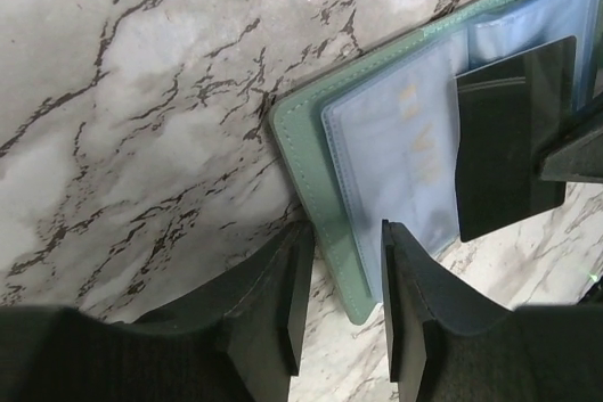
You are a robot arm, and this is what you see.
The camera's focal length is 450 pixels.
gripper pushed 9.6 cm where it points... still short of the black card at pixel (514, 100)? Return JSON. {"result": false}
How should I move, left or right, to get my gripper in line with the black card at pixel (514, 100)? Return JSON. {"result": "right"}
